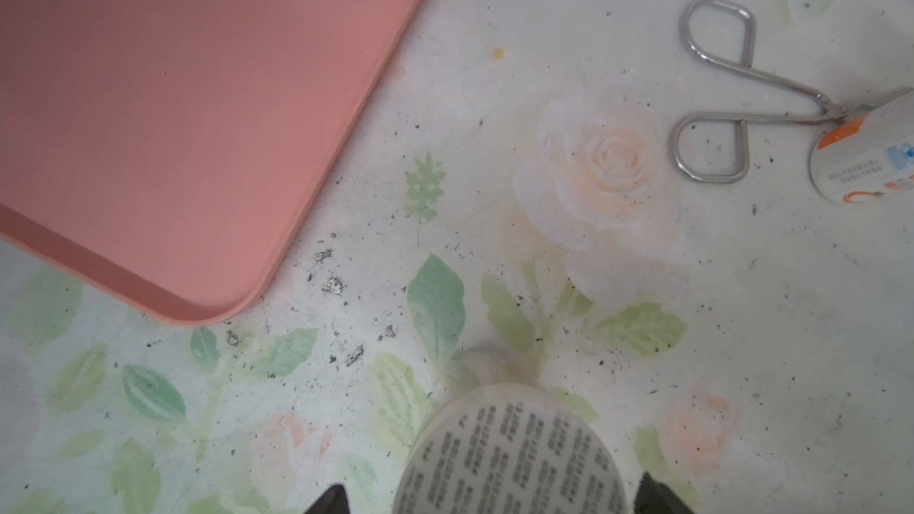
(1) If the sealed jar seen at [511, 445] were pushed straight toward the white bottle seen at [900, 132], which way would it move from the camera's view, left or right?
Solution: right
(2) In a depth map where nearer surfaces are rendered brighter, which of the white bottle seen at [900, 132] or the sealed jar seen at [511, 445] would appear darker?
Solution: the white bottle
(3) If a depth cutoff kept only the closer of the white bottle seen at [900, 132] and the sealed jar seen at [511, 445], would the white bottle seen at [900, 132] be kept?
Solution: no
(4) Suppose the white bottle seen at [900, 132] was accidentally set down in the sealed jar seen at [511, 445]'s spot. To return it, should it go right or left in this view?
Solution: right
